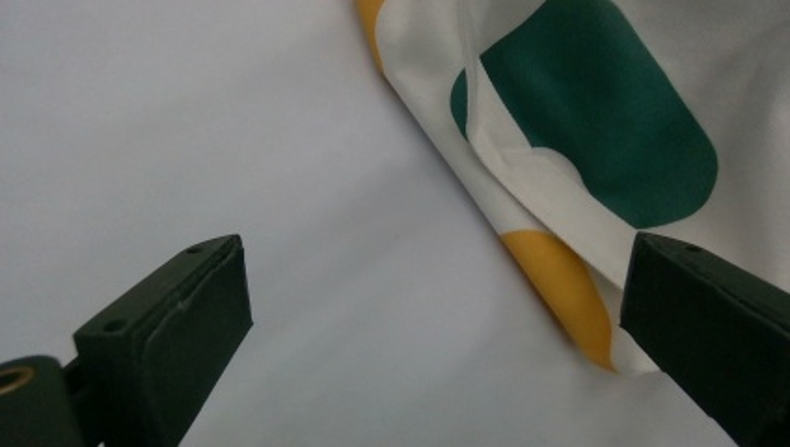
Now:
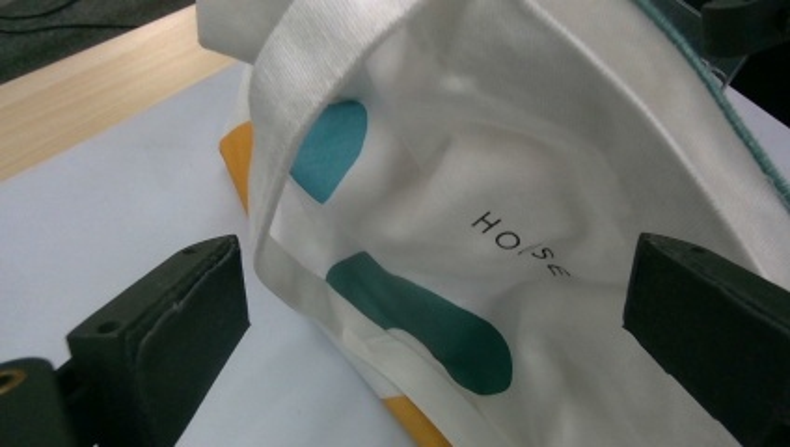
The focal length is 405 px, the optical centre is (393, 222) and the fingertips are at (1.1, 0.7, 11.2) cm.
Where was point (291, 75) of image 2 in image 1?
out of view
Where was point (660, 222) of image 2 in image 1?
out of view
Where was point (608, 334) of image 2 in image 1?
out of view
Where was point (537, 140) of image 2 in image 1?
out of view
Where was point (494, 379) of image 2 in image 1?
[675, 205]
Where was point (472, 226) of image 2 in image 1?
out of view
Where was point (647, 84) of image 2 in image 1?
out of view
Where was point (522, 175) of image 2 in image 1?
out of view
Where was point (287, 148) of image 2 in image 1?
out of view
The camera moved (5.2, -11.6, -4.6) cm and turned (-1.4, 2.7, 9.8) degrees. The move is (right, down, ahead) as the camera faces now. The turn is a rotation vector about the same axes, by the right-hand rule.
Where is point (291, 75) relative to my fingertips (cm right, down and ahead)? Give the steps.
In image 1: out of view, so can't triangulate
Depth ≈ 10.8 cm
Right of the camera = (x − centre x) × depth ÷ focal length = (291 − 393) × 10.8 ÷ 405 = -2.7 cm
Down from the camera = (y − centre y) × depth ÷ focal length = (75 − 222) × 10.8 ÷ 405 = -3.9 cm
Offset = (right, down, depth) − fingertips = (-2.7, -3.9, 10.8) − (1.1, 0.7, 11.2) = (-3.8, -4.6, -0.4) cm
Between the fingers? no
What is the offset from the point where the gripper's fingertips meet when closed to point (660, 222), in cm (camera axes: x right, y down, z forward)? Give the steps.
In image 1: out of view, so can't triangulate
Depth ≈ 9.7 cm
Right of the camera = (x − centre x) × depth ÷ focal length = (660 − 393) × 9.7 ÷ 405 = 6.4 cm
Down from the camera = (y − centre y) × depth ÷ focal length = (222 − 222) × 9.7 ÷ 405 = 0.0 cm
Offset = (right, down, depth) − fingertips = (6.4, 0.0, 9.7) − (1.1, 0.7, 11.2) = (5.3, -0.7, -1.5) cm
Between the fingers? no
